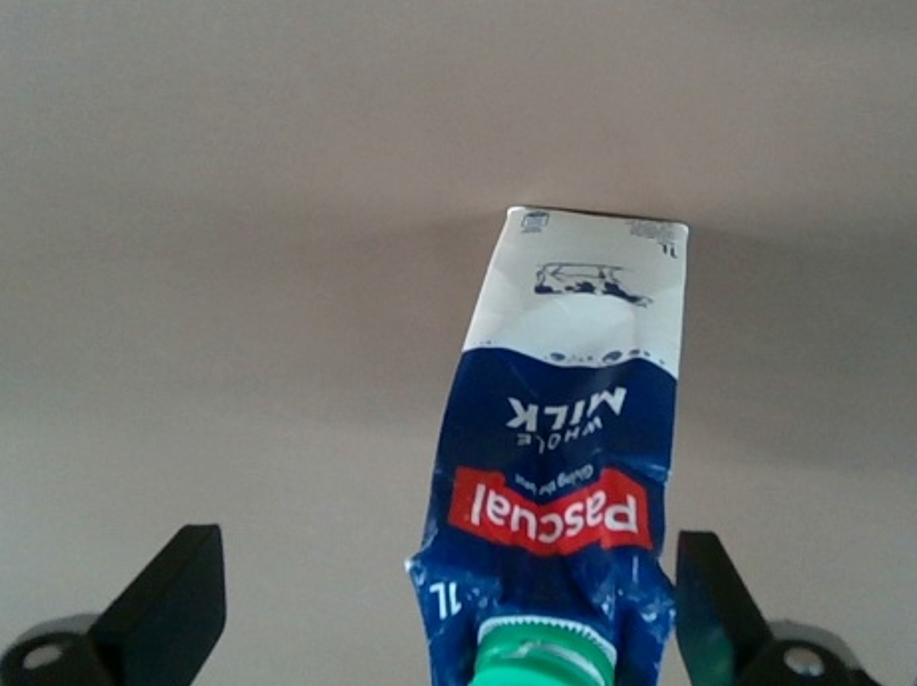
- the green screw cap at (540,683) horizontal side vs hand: right
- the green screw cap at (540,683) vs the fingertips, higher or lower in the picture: lower
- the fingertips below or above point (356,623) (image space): above
